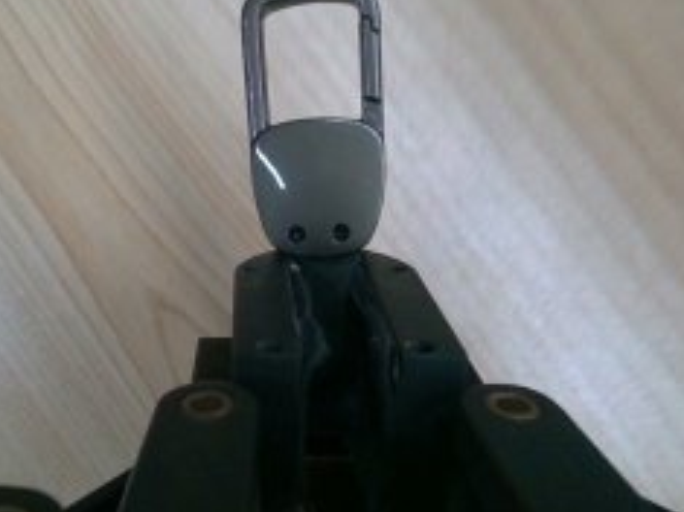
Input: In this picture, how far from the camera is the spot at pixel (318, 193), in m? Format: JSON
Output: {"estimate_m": 0.082}
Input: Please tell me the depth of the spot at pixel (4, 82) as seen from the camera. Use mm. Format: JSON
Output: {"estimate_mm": 151}
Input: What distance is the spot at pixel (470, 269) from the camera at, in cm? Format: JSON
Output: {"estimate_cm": 16.5}
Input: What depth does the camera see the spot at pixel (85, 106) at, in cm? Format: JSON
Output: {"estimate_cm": 15.3}
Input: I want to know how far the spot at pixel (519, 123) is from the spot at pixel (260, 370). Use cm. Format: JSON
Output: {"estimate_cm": 11.8}
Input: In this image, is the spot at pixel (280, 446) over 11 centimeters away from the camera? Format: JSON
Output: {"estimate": false}
